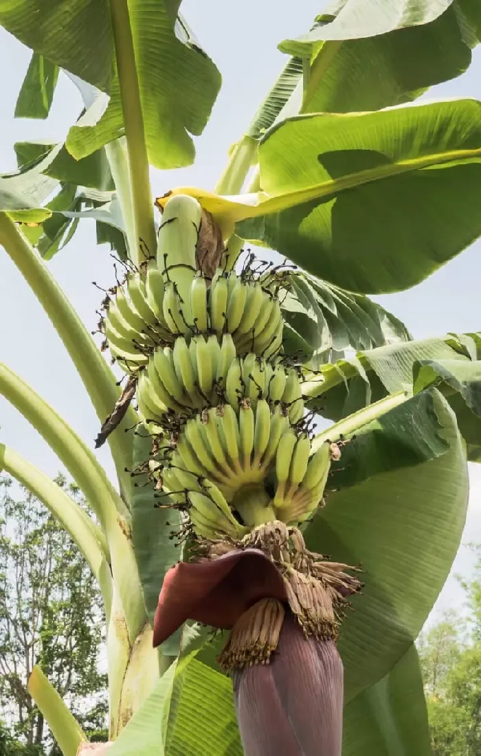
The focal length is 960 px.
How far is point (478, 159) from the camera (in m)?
2.337
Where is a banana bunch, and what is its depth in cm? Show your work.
Location: (188, 299)
Edges: (110, 297), (279, 305)
Size in the image = sqrt((279 - 110)^2 + (305 - 297)^2) = 169 px
Actual size: about 36.5 cm
Distance = focal length * actual size / size in the image = 960 * 36.5 / 169 = 207.3 cm
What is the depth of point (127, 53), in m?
2.294
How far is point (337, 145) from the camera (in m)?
2.194
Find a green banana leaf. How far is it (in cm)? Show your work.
Location: (392, 530)
Edges: (346, 702), (435, 390)
Size in the image = sqrt((435 - 346)^2 + (702 - 390)^2) = 324 px
Actual size: about 69.1 cm
Distance = focal length * actual size / size in the image = 960 * 69.1 / 324 = 204.7 cm
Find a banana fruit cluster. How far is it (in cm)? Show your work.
Location: (216, 386)
Edges: (167, 202), (261, 522)
Size in the image = sqrt((261 - 167)^2 + (522 - 202)^2) = 334 px
Actual size: about 66.1 cm
Distance = focal length * actual size / size in the image = 960 * 66.1 / 334 = 190.0 cm
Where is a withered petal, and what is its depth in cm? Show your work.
Location: (216, 591)
Edges: (155, 614), (276, 568)
Size in the image = sqrt((276 - 155)^2 + (614 - 568)^2) = 129 px
Actual size: about 22.2 cm
Distance = focal length * actual size / size in the image = 960 * 22.2 / 129 = 165.2 cm
